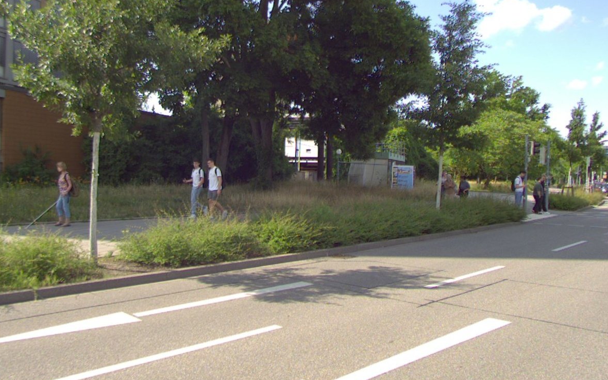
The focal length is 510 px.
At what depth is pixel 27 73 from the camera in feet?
25.3

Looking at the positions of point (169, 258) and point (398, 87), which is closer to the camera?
point (169, 258)

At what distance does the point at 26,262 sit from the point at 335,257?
5.77m

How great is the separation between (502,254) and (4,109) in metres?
21.6

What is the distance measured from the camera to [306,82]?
20.5 meters

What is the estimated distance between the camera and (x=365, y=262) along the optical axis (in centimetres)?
974

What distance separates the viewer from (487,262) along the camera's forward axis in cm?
1005

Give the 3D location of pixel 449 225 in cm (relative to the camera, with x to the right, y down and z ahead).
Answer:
(415, 96, 1514)

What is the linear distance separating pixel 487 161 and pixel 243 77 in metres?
48.6

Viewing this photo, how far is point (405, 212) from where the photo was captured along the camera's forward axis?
13509mm

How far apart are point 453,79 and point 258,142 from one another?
13.5 m

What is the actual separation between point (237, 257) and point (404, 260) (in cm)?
325

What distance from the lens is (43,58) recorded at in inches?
256

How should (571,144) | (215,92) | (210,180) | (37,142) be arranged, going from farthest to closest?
(571,144) → (37,142) → (215,92) → (210,180)

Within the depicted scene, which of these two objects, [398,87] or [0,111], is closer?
[398,87]

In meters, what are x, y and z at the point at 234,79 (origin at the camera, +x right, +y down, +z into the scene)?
(-2.33, -3.52, 16.83)

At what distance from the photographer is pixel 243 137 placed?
30870mm

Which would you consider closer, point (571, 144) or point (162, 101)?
point (162, 101)

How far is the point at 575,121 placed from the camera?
3149cm

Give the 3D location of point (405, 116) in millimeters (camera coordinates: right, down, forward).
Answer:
(3218, -2259, 16761)

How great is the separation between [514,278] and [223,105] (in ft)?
39.1

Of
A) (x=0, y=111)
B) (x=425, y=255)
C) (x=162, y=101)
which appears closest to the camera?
(x=425, y=255)

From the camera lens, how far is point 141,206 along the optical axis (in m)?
16.2
